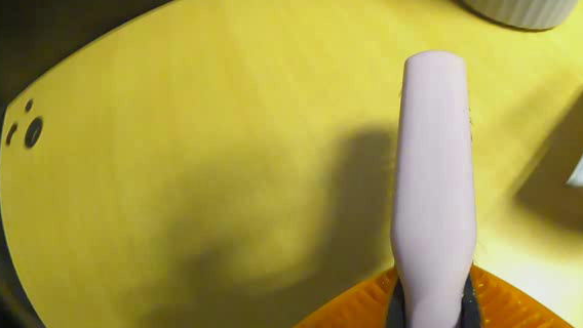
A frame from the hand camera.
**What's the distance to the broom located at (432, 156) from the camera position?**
The camera is 11.9 centimeters from the broom located at (432, 156).

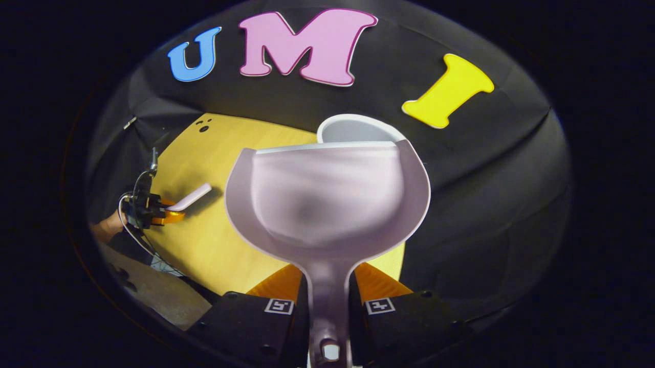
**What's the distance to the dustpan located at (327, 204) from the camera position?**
The camera is 17.0 centimeters from the dustpan located at (327, 204).

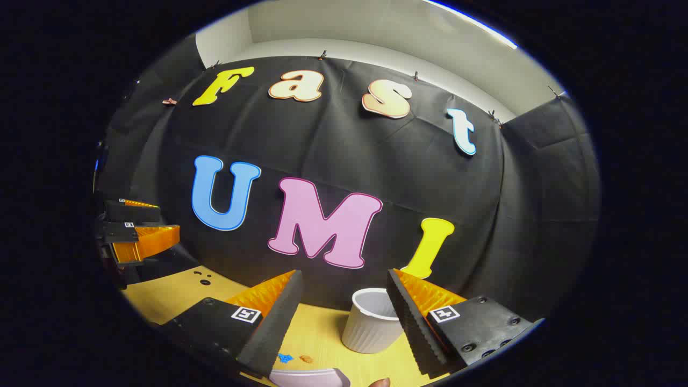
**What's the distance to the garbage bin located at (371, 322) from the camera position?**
The camera is 31.4 centimeters from the garbage bin located at (371, 322).

